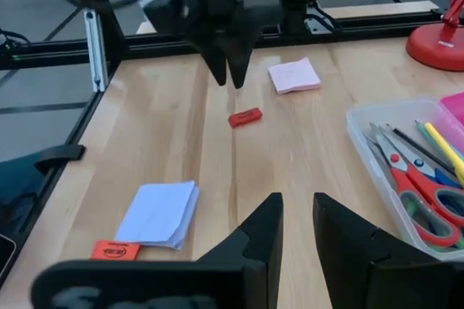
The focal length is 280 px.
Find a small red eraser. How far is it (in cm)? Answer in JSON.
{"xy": [252, 115], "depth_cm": 42.1}
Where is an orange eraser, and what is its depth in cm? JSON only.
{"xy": [110, 249], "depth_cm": 28.4}
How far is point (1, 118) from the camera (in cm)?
175.4
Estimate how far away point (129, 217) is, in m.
0.31
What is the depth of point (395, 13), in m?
0.64
